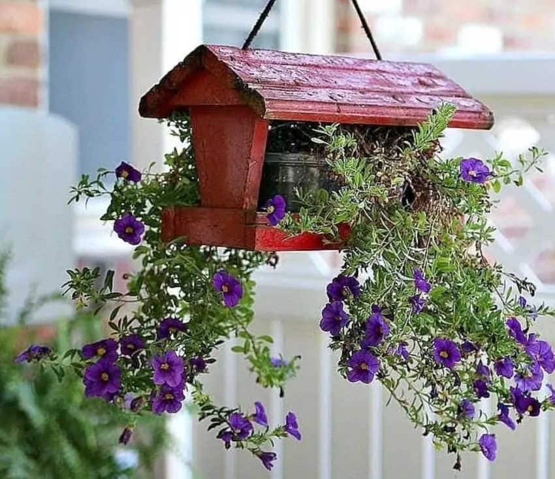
point-to-point distance the birdhouse wall located at column 228, row 155–the red wooden roof located at column 311, row 87: 0.09 m.
longest extent of the red wooden roof located at column 311, row 87: 0.28 m.
the birdhouse wall located at column 228, row 155 major axis length: 0.09 m.
grip width for the purple flower located at column 102, row 379: 0.03 m.
distance camera to the hanging planter located at column 269, row 108: 1.16 m.
camera depth of the red wooden roof located at column 311, row 87: 1.21 m.
